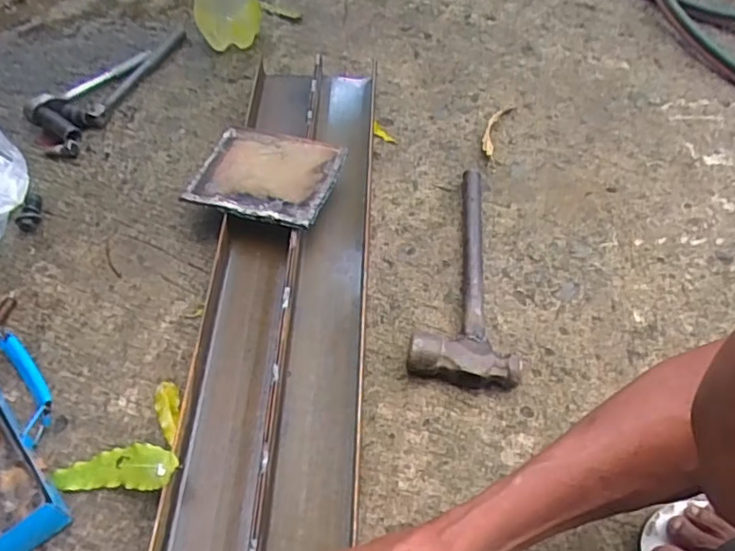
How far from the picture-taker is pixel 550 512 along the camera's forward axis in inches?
14.24

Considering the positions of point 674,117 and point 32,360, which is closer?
point 32,360

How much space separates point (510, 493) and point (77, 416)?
0.394 metres

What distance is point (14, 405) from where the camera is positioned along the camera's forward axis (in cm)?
55.9

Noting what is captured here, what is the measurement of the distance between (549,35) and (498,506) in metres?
0.687

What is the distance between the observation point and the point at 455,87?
0.783 meters

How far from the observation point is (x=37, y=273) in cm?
63.7

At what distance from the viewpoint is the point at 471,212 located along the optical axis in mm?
650

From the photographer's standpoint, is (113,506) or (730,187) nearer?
(113,506)

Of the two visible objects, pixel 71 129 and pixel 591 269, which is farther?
pixel 71 129

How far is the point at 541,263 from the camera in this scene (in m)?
0.638

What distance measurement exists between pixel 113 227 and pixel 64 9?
456 mm

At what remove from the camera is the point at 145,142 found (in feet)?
2.453

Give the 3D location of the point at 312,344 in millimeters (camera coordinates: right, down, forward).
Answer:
(-52, 66, 577)

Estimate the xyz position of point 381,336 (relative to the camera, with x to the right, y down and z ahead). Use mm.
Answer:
(14, 60, 589)

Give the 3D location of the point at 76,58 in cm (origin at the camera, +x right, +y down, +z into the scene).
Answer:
(-40.0, -29.9, 85.0)

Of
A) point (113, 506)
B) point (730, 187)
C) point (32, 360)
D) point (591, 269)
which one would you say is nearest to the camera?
point (113, 506)

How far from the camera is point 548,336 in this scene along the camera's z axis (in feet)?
1.920

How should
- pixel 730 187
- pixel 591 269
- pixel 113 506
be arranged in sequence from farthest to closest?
1. pixel 730 187
2. pixel 591 269
3. pixel 113 506

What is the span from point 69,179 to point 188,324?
0.259 metres

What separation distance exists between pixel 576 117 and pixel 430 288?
1.055ft

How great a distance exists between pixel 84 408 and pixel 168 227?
21.4 centimetres

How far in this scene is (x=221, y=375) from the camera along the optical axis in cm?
55.6
